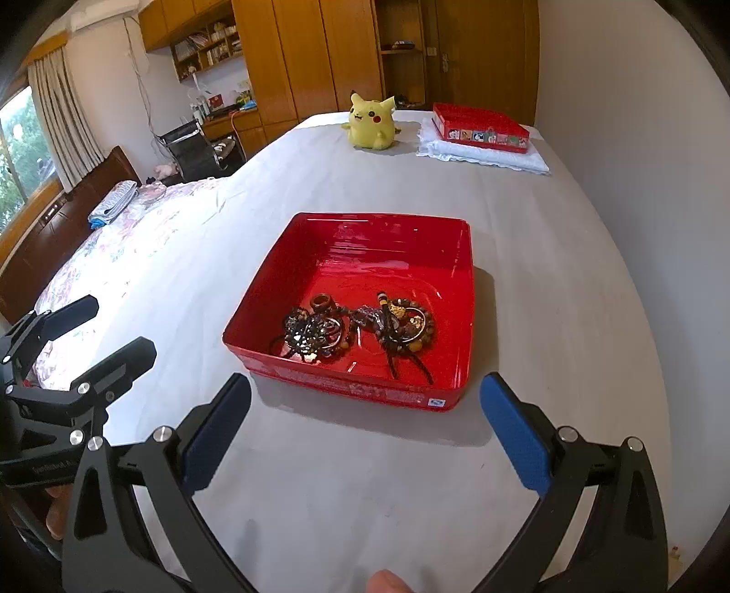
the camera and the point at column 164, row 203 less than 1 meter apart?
No.
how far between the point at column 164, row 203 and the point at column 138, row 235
340 millimeters.
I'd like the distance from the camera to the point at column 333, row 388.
268 millimeters.
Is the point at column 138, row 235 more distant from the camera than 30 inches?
Yes.
